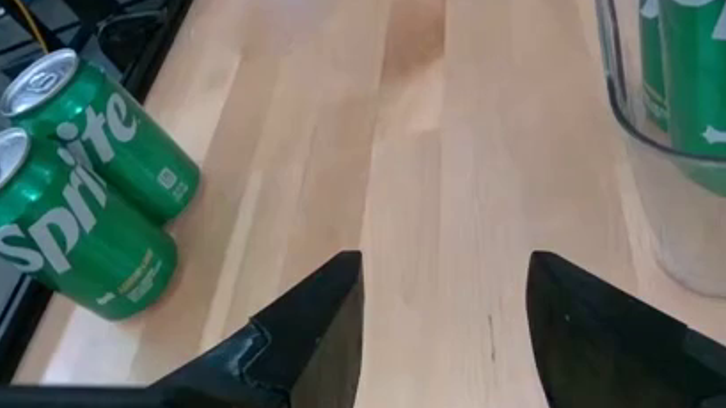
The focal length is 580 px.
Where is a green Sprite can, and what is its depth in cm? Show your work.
Position in the image: (36, 208)
Endpoints: (32, 274), (93, 172)
Span in the image = sqrt((93 - 32)**2 + (274 - 172)**2) = 119 px
Real span ~ 6.3 cm
Depth = focal length * real span / span in the image = 580 * 6.3 / 119 = 30.7 cm
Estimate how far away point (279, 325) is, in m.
0.07
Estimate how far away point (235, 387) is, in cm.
6.0
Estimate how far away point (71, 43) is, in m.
2.83
